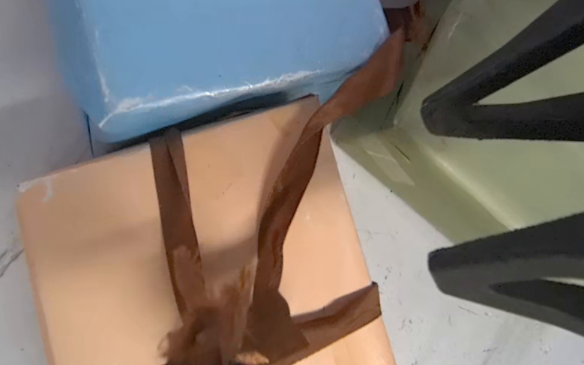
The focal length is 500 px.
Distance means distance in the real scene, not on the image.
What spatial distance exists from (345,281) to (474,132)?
0.247 feet

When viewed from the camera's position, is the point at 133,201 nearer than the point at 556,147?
Yes

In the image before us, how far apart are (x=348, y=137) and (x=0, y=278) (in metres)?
0.184

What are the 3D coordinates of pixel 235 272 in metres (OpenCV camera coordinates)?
(-0.024, 0.031, 0.202)

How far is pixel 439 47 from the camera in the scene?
24.4cm

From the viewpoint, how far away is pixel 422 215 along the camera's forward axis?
11.98 inches

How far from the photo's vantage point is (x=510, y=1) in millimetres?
258

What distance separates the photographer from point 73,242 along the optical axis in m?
0.181

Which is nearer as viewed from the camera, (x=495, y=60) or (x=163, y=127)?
(x=495, y=60)

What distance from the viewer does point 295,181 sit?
21.2 cm

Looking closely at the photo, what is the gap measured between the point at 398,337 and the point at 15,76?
0.791 feet

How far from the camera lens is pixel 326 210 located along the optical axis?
218 mm

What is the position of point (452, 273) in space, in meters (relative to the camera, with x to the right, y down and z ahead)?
(0.044, 0.023, 0.157)

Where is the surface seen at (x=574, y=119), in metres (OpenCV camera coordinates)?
(0.099, -0.023, 0.193)

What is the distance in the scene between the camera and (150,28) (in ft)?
0.595

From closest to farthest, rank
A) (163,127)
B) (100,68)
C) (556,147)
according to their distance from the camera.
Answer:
(100,68) → (163,127) → (556,147)

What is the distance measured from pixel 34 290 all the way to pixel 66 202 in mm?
30

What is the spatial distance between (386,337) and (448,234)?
103 mm

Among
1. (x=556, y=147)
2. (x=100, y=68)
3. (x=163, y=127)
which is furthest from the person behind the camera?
(x=556, y=147)

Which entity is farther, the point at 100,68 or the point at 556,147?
the point at 556,147

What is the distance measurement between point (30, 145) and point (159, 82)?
0.096 m

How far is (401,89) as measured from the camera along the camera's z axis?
0.809 ft

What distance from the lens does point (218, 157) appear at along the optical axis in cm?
20.3
